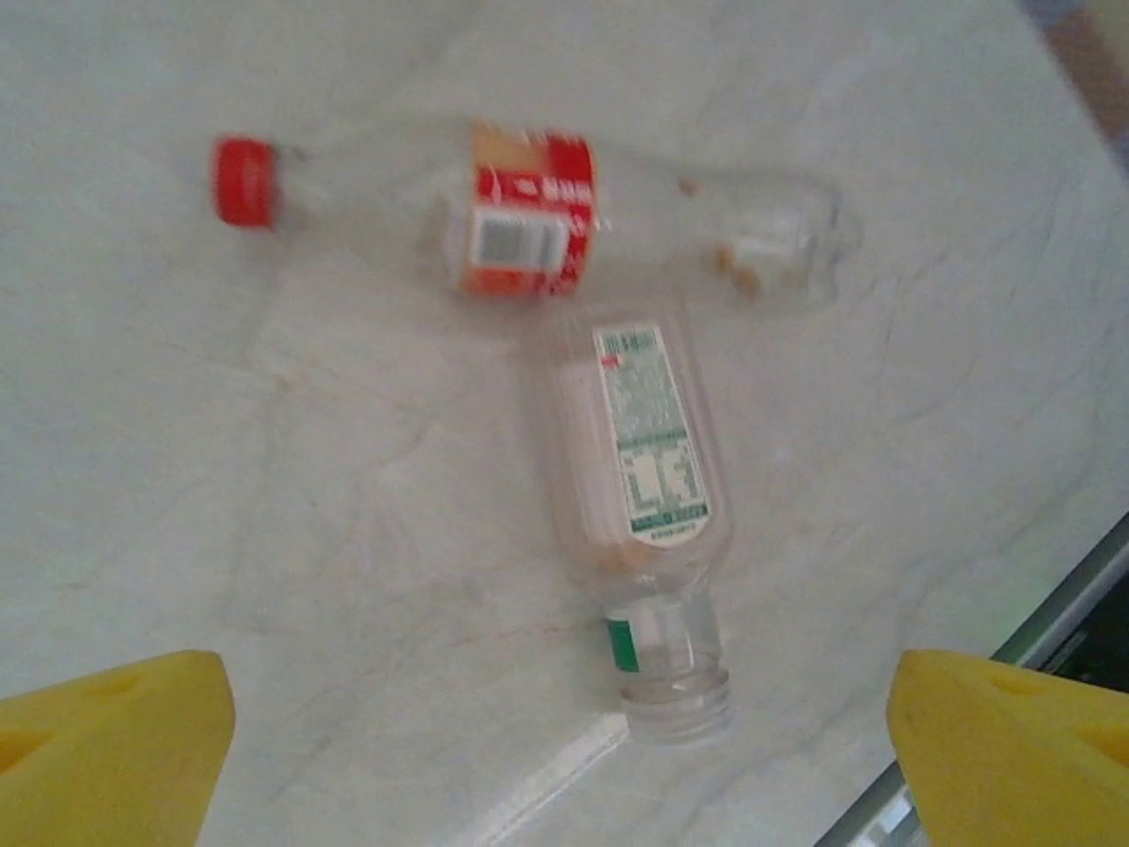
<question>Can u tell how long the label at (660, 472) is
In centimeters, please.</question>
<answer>approximately 7.7 cm</answer>
